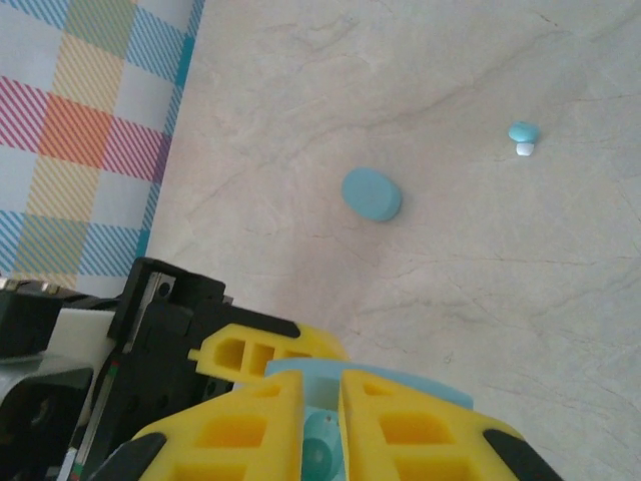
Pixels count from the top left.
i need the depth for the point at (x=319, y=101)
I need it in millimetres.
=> 448 millimetres
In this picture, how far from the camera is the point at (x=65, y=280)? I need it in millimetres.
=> 618 millimetres
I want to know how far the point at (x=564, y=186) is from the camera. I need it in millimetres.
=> 288 millimetres
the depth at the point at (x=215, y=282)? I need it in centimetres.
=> 18.0 centimetres
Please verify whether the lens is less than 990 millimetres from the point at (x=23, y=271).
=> yes
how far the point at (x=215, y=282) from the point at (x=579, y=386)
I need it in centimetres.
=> 25.7 centimetres
